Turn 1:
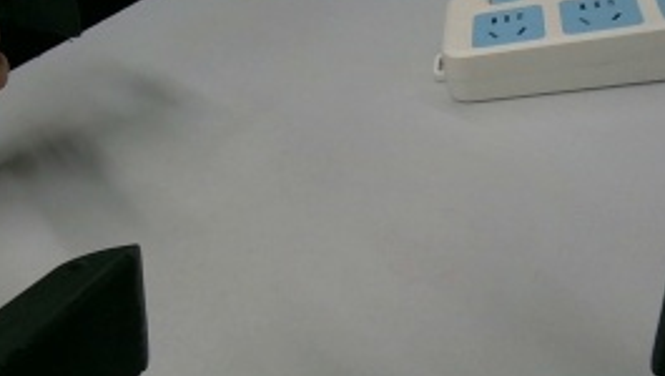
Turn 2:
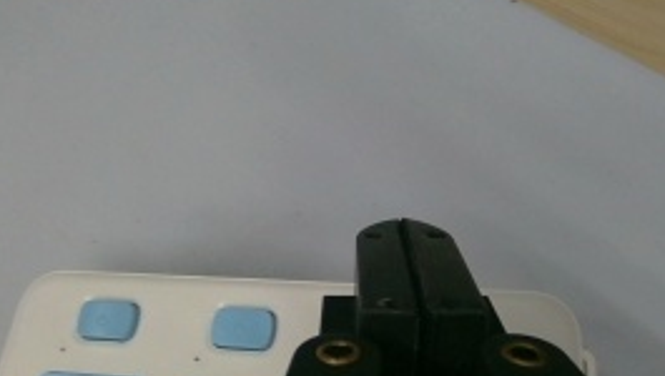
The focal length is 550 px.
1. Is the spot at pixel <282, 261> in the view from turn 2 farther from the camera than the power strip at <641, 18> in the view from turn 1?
No
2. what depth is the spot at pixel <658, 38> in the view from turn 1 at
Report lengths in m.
0.242
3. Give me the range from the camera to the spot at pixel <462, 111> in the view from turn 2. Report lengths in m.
0.208
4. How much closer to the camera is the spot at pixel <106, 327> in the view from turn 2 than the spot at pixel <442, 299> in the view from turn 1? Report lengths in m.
0.047
